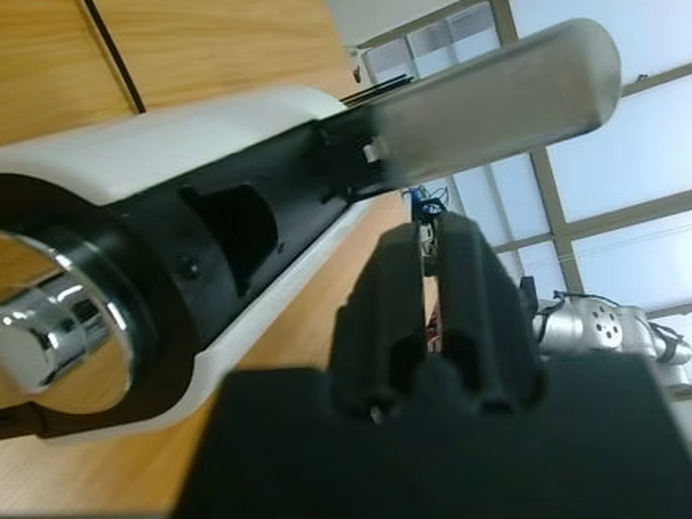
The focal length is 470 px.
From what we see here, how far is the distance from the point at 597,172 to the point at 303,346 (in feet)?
7.562

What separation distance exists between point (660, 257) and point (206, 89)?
104.87 inches

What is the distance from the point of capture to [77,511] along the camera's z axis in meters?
0.318

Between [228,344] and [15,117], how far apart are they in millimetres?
287

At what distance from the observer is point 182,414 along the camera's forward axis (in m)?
0.177

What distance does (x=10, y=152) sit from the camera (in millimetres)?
149

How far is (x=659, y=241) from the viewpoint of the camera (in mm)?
2376

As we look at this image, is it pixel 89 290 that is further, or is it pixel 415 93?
pixel 415 93

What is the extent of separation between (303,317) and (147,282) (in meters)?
0.449

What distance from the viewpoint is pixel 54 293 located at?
146mm

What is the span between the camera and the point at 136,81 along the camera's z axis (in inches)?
17.82

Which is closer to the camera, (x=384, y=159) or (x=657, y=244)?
(x=384, y=159)

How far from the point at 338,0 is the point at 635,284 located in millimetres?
2191

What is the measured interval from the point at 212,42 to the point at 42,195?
48.7cm

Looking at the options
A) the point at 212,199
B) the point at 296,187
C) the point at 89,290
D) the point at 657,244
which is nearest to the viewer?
the point at 89,290

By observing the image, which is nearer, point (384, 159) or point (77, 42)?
point (384, 159)

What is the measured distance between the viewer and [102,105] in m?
0.415

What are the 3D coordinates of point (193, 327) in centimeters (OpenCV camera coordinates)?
(-4.7, 2.1, 15.4)

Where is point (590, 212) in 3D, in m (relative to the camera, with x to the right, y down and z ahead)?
(1.342, -0.261, 2.441)

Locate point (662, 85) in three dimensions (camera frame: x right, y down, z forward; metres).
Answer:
(1.511, -0.840, 2.084)

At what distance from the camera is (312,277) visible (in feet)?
2.093

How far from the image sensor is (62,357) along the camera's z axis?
0.146 meters

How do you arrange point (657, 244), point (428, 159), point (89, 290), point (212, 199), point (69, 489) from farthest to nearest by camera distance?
point (657, 244) → point (69, 489) → point (428, 159) → point (212, 199) → point (89, 290)
